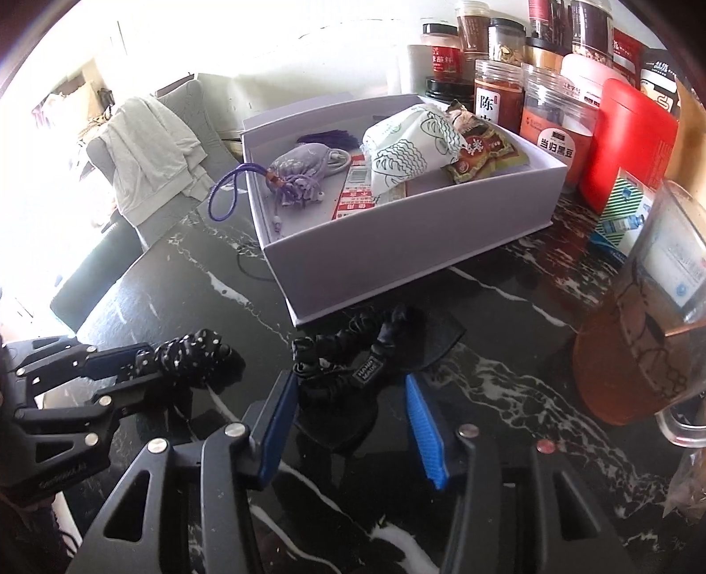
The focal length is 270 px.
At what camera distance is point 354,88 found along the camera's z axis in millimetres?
516

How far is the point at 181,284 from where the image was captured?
0.20 m

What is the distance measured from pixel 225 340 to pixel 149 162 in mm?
844

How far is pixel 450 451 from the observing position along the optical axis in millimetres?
59

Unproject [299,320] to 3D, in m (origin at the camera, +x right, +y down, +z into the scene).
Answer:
(-0.031, 0.019, 0.154)

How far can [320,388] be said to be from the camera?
0.383ft

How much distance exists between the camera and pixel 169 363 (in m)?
0.13

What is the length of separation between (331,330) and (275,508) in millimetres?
104

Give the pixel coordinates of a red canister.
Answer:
(627, 144)

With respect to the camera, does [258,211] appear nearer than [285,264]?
No

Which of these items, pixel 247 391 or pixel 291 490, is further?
pixel 247 391

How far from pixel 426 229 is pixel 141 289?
0.26 metres

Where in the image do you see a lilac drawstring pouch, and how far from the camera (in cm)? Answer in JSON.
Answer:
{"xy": [303, 166], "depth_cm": 21.1}

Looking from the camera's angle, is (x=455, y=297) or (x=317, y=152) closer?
(x=455, y=297)

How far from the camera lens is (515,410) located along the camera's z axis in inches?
4.31

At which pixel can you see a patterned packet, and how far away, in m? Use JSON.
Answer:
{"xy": [410, 144], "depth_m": 0.178}

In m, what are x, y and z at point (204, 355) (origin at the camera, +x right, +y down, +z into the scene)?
(-0.087, 0.039, 0.137)

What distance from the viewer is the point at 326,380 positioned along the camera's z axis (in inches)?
4.59

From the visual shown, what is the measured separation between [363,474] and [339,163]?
0.26 meters

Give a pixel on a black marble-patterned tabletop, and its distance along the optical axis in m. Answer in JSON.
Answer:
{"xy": [507, 309], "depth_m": 0.147}

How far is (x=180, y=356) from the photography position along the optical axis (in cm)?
13.3
